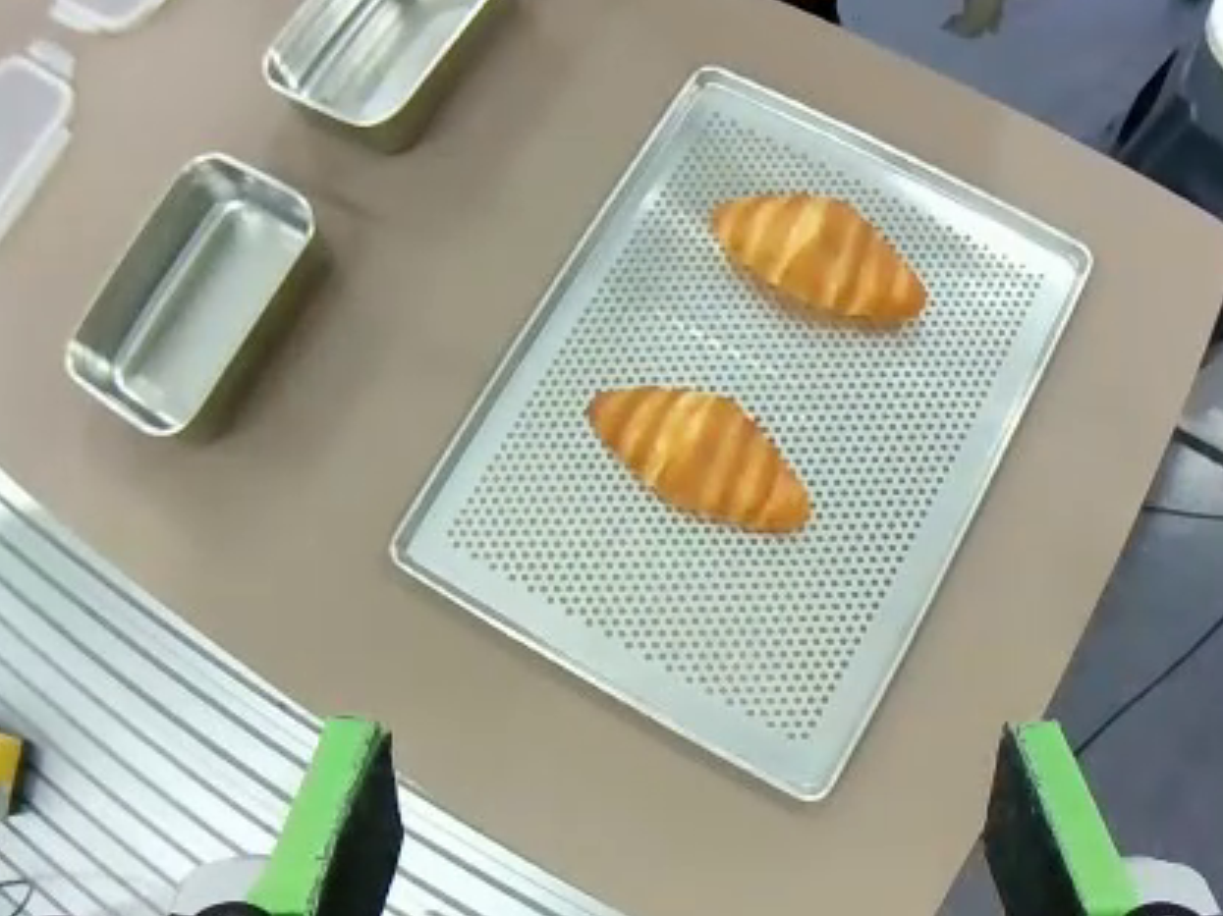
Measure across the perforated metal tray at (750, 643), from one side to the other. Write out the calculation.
Physical span ≈ 30.9 cm
Edge pixels: (540, 305), (963, 534)
Apparent span = sqrt((963 - 540)^2 + (534 - 305)^2) = 481 px
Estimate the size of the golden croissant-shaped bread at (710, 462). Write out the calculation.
Physical span ≈ 12.1 cm
Edge pixels: (637, 389), (780, 532)
Apparent span = sqrt((780 - 637)^2 + (532 - 389)^2) = 202 px
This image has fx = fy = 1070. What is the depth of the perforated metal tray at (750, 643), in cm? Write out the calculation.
Distance from the camera = focal length * physical span / apparent span = 1070 * 30.9 / 481 = 68.7 cm
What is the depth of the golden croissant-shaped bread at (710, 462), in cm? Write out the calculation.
Distance from the camera = focal length * physical span / apparent span = 1070 * 12.1 / 202 = 64.1 cm
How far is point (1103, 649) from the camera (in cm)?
148.0
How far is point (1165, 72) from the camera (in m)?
1.420
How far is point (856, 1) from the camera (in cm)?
179.0
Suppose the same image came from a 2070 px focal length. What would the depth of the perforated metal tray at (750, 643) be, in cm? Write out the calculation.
Distance from the camera = focal length * physical span / apparent span = 2070 * 30.9 / 481 = 133.0 cm
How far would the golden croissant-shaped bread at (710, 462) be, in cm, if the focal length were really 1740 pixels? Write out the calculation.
Distance from the camera = focal length * physical span / apparent span = 1740 * 12.1 / 202 = 104.2 cm
